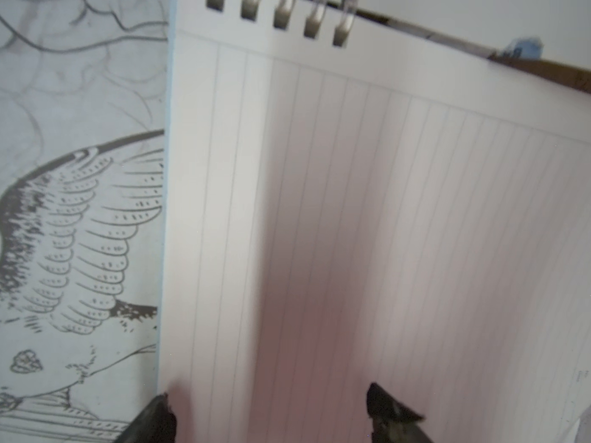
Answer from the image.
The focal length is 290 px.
Suppose you drive the end effector forward by 0.02 m. Would you still come up short of the notebook? Return a boolean. -> true
To center the gripper on the notebook, go left or right? Tell me briefly. -> Confirmed: right.
